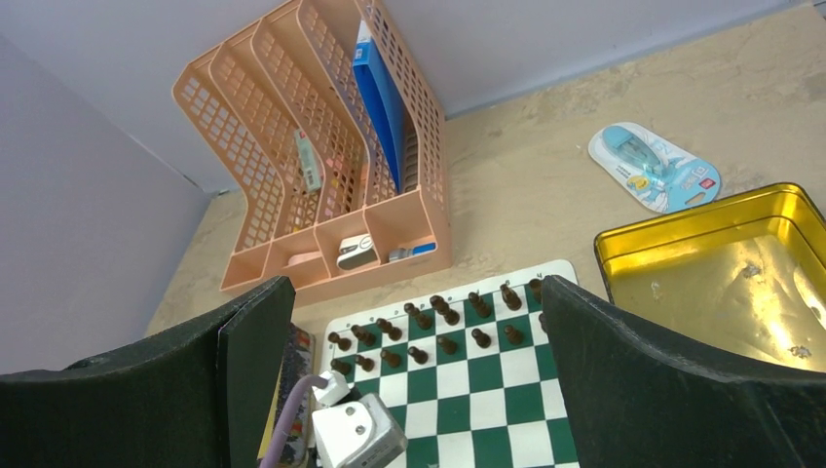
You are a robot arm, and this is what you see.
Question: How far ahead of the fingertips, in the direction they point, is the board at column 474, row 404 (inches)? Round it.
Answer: 2 in.

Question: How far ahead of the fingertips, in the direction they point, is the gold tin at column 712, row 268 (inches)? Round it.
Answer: 6 in.

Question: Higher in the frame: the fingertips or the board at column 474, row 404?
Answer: The fingertips.

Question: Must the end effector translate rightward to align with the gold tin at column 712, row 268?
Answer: Yes.

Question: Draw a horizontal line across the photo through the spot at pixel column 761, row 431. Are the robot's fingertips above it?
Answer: Yes.

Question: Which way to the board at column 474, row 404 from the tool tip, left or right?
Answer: Right.

